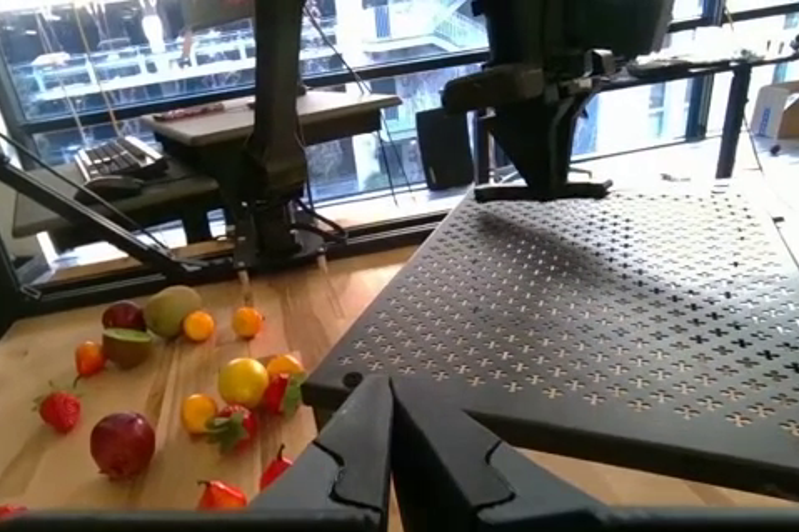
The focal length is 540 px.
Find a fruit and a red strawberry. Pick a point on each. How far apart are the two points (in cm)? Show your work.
Fruit: pixel (124, 436), depth ≈ 39.8 cm
Red strawberry: pixel (231, 426), depth ≈ 41.5 cm
Difference across the image ≈ 7.6 cm
Depth difference = 41.5 − 39.8 = 1.7 cm
Total distance = √(difference across the image² + depth difference²) = √(7.6² + 1.7²) = 7.8 cm
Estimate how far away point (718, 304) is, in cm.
26.4
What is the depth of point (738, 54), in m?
2.563
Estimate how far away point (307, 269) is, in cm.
73.7
